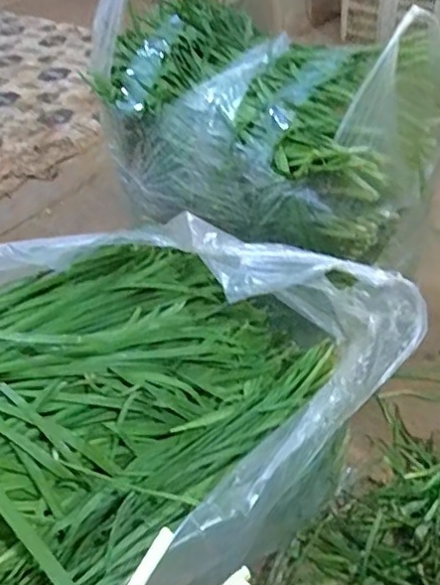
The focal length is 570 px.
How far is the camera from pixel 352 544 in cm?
89.7

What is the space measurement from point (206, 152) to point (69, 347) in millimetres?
363

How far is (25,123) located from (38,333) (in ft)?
5.130

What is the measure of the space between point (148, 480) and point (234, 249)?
28.9cm

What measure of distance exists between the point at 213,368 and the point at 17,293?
0.248 metres

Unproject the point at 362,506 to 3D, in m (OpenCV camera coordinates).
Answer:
(0.235, 0.353, 0.945)

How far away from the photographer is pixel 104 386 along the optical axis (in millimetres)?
589

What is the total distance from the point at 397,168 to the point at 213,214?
0.269 meters

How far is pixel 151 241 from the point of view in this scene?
0.697 m

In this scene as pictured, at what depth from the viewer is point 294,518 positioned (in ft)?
2.261

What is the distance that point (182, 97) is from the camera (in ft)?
2.709

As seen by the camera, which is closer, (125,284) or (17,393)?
(17,393)

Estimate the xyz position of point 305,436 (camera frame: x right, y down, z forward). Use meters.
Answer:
(0.083, 0.140, 0.555)

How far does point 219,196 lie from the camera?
0.818 m

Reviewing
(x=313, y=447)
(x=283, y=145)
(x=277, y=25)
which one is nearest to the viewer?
(x=313, y=447)

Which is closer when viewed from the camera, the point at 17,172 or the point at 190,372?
the point at 190,372

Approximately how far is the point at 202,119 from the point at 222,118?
3.6 cm

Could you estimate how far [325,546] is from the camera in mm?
889

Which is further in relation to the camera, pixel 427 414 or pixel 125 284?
pixel 427 414

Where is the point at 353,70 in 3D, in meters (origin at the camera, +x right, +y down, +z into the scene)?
(0.176, -0.294, 0.744)

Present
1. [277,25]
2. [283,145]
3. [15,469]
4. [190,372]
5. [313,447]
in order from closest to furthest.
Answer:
[15,469], [313,447], [190,372], [283,145], [277,25]

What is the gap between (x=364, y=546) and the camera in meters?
0.889

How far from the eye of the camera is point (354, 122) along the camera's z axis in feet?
2.206
